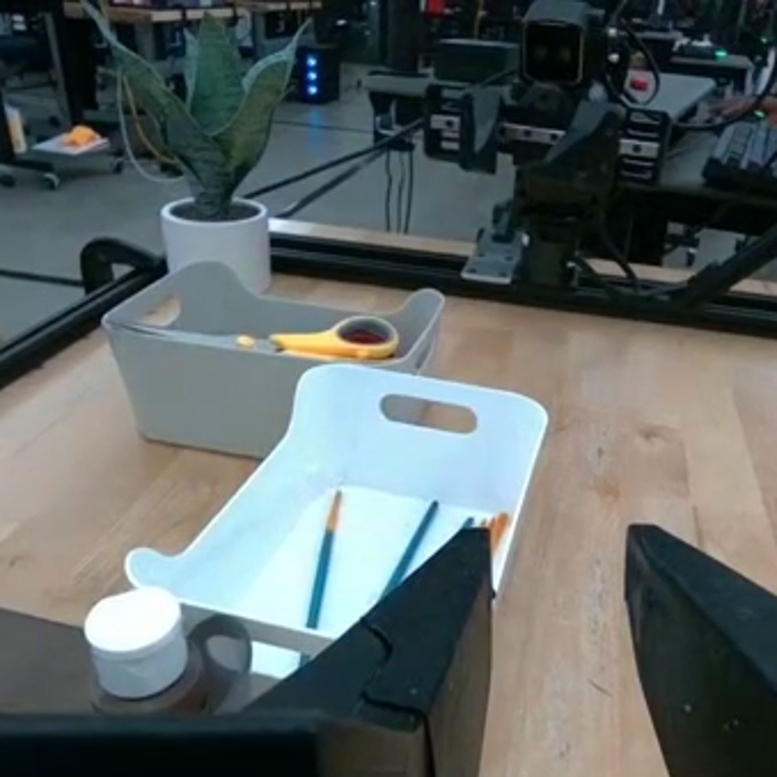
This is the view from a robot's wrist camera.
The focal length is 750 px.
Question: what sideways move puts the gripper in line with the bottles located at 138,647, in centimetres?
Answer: To line the gripper up with the bottles located at 138,647, it needs to move 11.1 centimetres left.

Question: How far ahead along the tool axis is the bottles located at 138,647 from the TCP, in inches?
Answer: Along where the gripper points, the separation between its tips and the bottles located at 138,647 is 3.3 inches.

